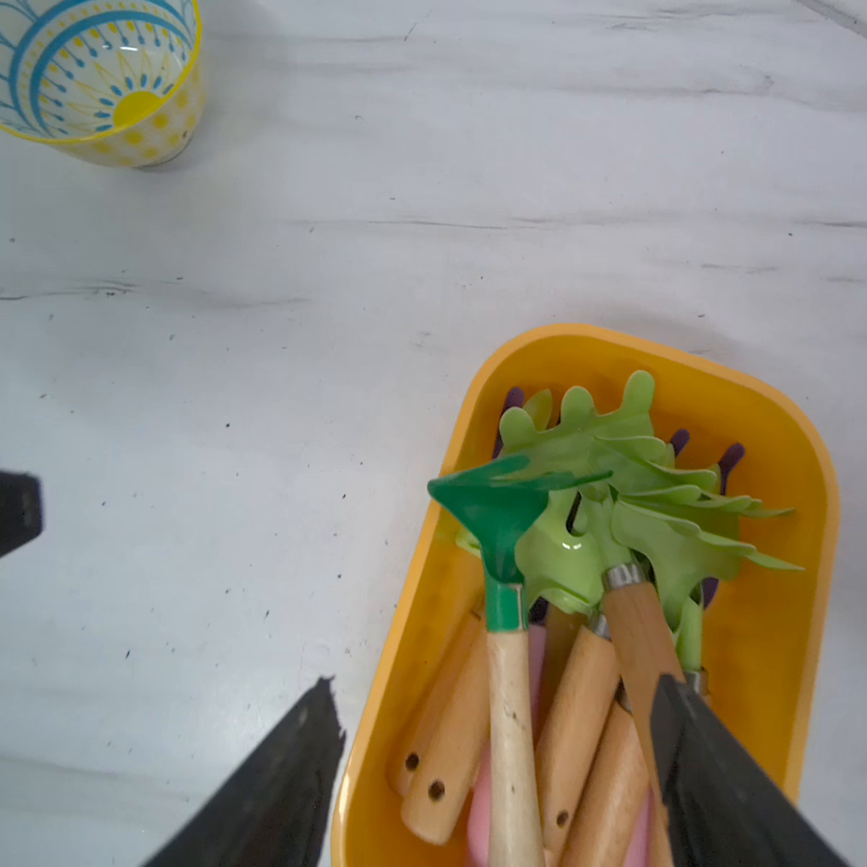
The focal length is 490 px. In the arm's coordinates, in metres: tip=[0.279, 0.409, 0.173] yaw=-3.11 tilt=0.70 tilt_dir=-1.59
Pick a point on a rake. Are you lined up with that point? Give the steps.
Rake: at (510, 720)
Spot straight below the gripper: (497, 637)
Gap right in the picture: about 0.005 m
Gap up in the picture: about -0.026 m
Picture right, in the arm's axes = (cos(yaw), sin(yaw)) = (cos(-3.11), sin(-3.11)) = (-1.000, -0.032)
Picture up, in the arm's axes = (-sin(yaw), cos(yaw)) = (0.032, -1.000)
Move = gap right * picture right + gap up * picture up = 0.005 * (-1.000, -0.032) + (-0.026) * (0.032, -1.000) = (-0.006, 0.026) m
New position = tip + move = (0.279, 0.409) + (-0.006, 0.026) = (0.273, 0.435) m
Distance to move = sqrt((-0.006)^2 + 0.026^2) = 0.027 m
Lined up (within 0.02 m)? 0.027 >= 0.02, so no
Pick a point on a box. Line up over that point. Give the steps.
Box: at (817, 540)
Spot straight below the gripper: (497, 637)
Gap right in the picture: about 0.124 m
Gap up in the picture: about 0.034 m
Picture right, in the arm's axes = (cos(yaw), sin(yaw)) = (cos(-3.11), sin(-3.11)) = (-1.000, -0.032)
Picture up, in the arm's axes = (-sin(yaw), cos(yaw)) = (0.032, -1.000)
Move = gap right * picture right + gap up * picture up = 0.124 * (-1.000, -0.032) + 0.034 * (0.032, -1.000) = (-0.123, -0.038) m
New position = tip + move = (0.279, 0.409) + (-0.123, -0.038) = (0.156, 0.371) m
Distance to move = sqrt((-0.123)^2 + (-0.038)^2) = 0.129 m
Lined up to begin with (within 0.02 m)? 0.129 >= 0.02, so no
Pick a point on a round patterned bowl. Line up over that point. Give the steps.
Round patterned bowl: at (86, 74)
Spot straight below the gripper: (497, 637)
Gap right in the picture: about -0.265 m
Gap up in the picture: about 0.309 m
Picture right, in the arm's axes = (cos(yaw), sin(yaw)) = (cos(-3.11), sin(-3.11)) = (-1.000, -0.032)
Picture up, in the arm's axes = (-sin(yaw), cos(yaw)) = (0.032, -1.000)
Move = gap right * picture right + gap up * picture up = -0.265 * (-1.000, -0.032) + 0.309 * (0.032, -1.000) = (0.275, -0.301) m
New position = tip + move = (0.279, 0.409) + (0.275, -0.301) = (0.554, 0.108) m
Distance to move = sqrt(0.275^2 + (-0.301)^2) = 0.408 m
Lined up to begin with (within 0.02 m)? 0.408 >= 0.02, so no
